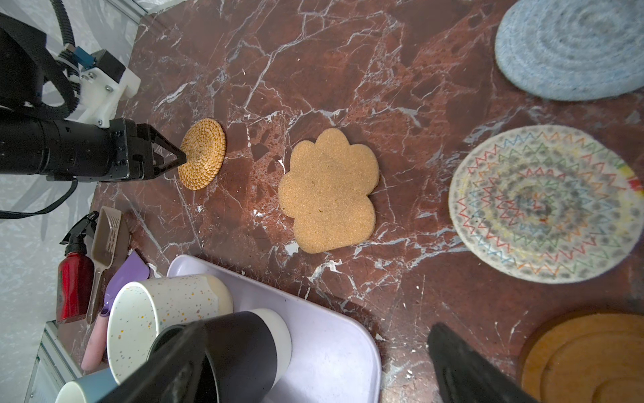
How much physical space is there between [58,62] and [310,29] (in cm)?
27.5

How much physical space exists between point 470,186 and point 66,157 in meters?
0.38

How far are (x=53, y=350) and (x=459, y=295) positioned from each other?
79.5 centimetres

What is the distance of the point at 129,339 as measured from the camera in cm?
24.1

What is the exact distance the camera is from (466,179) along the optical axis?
18.5 cm

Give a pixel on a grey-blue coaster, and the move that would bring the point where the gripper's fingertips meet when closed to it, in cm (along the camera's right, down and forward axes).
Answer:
[571, 49], offset (19.3, -15.7, 7.4)

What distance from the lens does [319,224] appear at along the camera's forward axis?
0.791 ft

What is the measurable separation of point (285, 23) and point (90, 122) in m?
0.27

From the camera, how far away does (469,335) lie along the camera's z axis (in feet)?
0.58

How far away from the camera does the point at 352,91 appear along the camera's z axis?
0.828 feet

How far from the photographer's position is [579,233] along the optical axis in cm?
15.2

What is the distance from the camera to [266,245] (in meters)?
0.28

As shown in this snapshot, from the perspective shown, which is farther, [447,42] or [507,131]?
[447,42]

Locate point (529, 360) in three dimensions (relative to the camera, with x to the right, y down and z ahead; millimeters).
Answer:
(146, 99, 153)

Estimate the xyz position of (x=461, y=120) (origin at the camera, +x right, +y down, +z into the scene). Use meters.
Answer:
(0.130, -0.067, 0.199)

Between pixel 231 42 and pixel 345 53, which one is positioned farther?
pixel 231 42

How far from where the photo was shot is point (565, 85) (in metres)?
0.17
